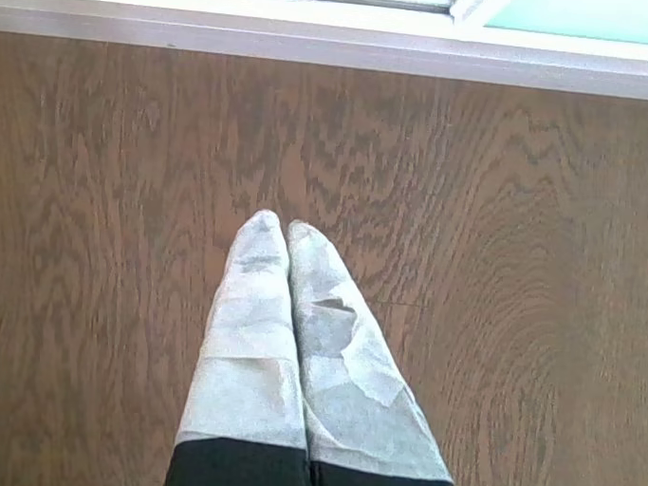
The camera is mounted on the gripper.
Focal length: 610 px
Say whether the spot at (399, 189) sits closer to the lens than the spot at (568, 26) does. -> no
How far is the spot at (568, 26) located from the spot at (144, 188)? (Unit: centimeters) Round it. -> 38 centimeters
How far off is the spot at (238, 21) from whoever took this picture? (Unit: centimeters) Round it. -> 53 centimeters
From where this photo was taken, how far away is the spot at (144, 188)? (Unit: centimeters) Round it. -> 57 centimeters
